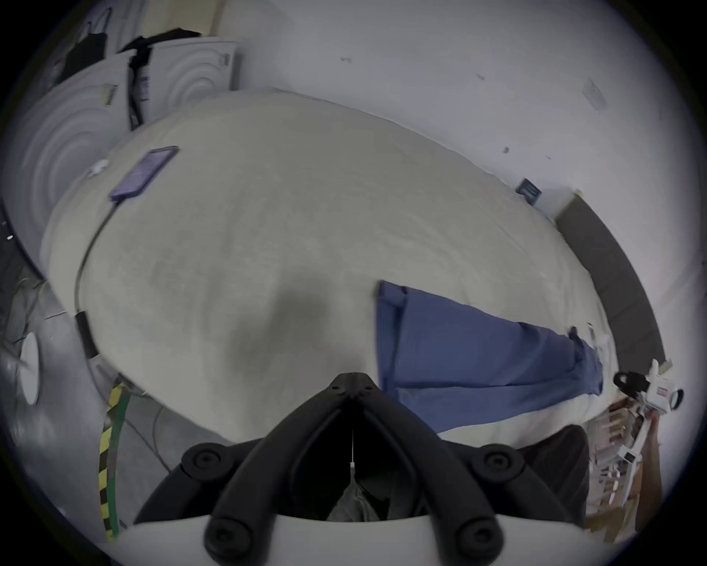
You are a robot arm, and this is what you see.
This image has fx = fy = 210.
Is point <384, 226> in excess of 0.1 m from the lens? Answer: Yes.
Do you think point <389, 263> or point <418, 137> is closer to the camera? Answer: Point <389, 263>.
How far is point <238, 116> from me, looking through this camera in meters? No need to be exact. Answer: 0.37 m.
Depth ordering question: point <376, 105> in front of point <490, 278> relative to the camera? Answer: No.
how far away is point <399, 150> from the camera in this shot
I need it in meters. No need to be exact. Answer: 0.47 m.
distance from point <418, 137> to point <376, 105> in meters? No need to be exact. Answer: 0.35 m.
